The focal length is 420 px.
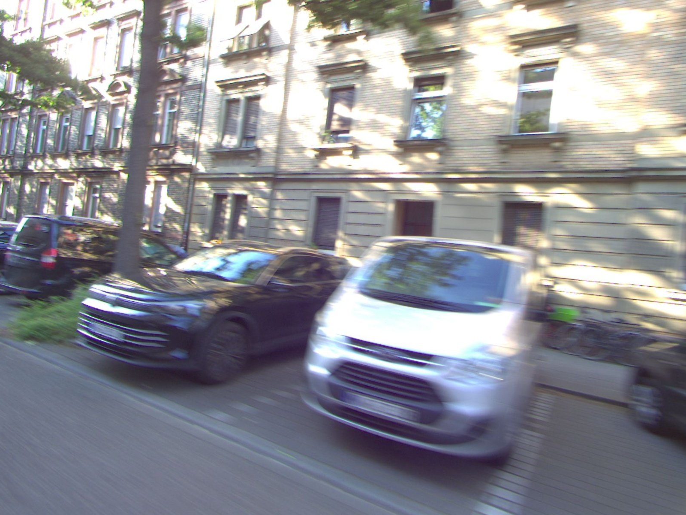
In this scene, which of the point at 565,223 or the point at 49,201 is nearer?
the point at 565,223

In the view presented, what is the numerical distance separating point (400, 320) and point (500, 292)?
196cm

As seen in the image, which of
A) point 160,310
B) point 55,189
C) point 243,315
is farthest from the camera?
point 55,189

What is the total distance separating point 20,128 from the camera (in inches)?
955

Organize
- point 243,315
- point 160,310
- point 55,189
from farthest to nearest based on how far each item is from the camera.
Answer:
point 55,189, point 243,315, point 160,310

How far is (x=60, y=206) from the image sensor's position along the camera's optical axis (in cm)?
2199

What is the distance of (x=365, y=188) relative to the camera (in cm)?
1288

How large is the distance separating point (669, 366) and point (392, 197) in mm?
8571

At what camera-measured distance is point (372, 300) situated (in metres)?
3.88

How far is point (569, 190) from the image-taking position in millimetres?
10039

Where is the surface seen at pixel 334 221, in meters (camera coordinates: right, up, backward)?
(-0.25, 1.10, -13.59)

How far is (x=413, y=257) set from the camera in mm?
5545

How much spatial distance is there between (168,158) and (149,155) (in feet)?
36.9

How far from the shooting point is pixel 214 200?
53.1 feet

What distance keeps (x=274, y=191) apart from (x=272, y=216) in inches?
32.8

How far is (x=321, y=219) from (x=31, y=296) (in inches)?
321

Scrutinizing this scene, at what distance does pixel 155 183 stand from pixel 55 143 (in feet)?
28.8

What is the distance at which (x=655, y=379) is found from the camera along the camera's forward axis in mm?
5118

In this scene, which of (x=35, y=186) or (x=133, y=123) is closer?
(x=133, y=123)

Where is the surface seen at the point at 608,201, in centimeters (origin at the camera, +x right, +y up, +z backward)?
(611, 124, -959)

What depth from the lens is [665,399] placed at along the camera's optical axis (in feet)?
15.2

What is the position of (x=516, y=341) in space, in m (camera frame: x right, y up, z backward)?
(1.45, -0.67, -3.46)

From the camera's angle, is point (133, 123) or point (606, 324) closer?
point (133, 123)
